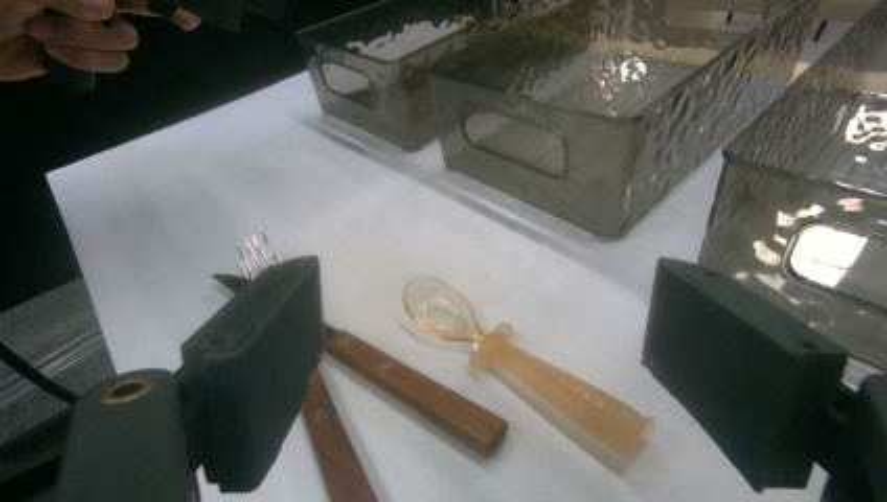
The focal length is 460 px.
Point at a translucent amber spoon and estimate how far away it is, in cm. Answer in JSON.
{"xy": [595, 419], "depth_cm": 17.5}
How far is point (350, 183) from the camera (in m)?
0.36
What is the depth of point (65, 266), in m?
1.20
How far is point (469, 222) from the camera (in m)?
0.30
